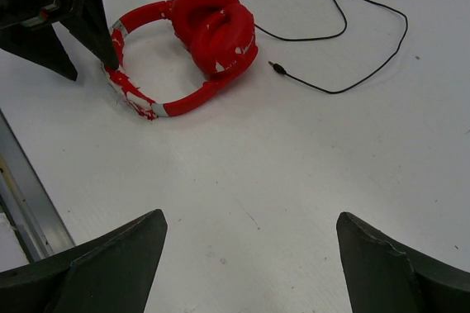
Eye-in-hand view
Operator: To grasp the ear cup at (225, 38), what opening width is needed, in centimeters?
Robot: 8.6
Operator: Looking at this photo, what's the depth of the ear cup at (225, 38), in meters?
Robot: 0.362
